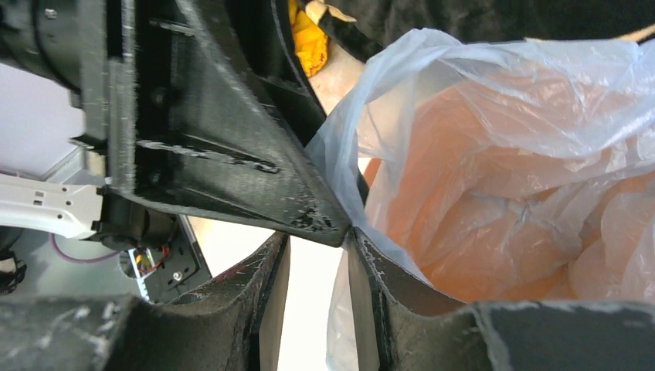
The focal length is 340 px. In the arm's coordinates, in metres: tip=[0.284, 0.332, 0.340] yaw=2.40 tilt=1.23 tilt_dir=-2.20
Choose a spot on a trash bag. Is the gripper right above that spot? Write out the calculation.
Trash bag: pixel (503, 127)
Going straight down, the gripper lands at: (318, 233)
Gap right in the image ≈ 0.100 m
Gap up in the image ≈ 0.076 m
Image right, in the arm's axes = (cos(yaw), sin(yaw)) = (cos(2.40), sin(2.40)) = (-0.737, 0.675)
Image up, in the arm's axes = (-sin(yaw), cos(yaw)) = (-0.675, -0.737)
Move = gap right × image right + gap up × image up = 0.100 × (-0.737, 0.675) + 0.076 × (-0.675, -0.737) = (-0.125, 0.011) m
Target = tip + move = (0.284, 0.332) + (-0.125, 0.011) = (0.159, 0.343) m
Distance to move = √((-0.125)² + 0.011²) = 0.125 m
Lined up (within 0.02 m)? 0.125 ≥ 0.02, so no
